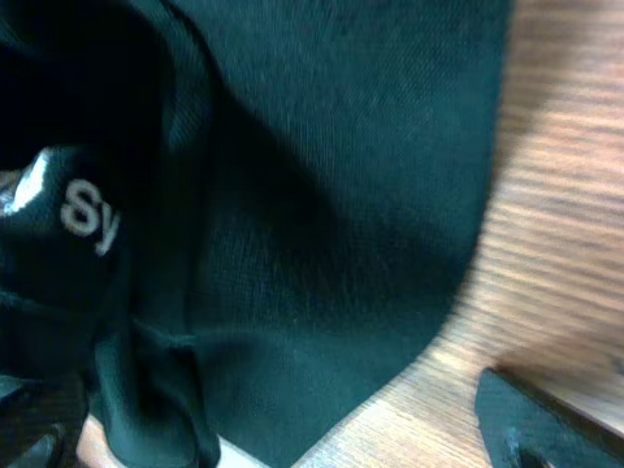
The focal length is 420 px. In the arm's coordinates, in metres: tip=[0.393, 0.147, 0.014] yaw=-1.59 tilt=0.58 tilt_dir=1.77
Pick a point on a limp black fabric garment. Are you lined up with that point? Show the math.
Limp black fabric garment: pixel (194, 167)
Going straight down, the gripper lands at: (328, 336)
Gap right in the picture ≈ -0.038 m
Gap up in the picture ≈ 0.039 m
Picture right, in the arm's axes = (cos(yaw), sin(yaw)) = (cos(-1.59), sin(-1.59)) = (-0.019, -1.000)
Picture up, in the arm's axes = (-sin(yaw), cos(yaw)) = (1.000, -0.019)
Move = gap right × picture right + gap up × picture up = -0.038 × (-0.019, -1.000) + 0.039 × (1.000, -0.019) = (0.040, 0.037) m
New position = tip + move = (0.393, 0.147) + (0.040, 0.037) = (0.433, 0.184) m
Length of the move = √(0.040² + 0.037²) = 0.054 m
Lined up (within 0.02 m)? 0.054 ≥ 0.02, so no
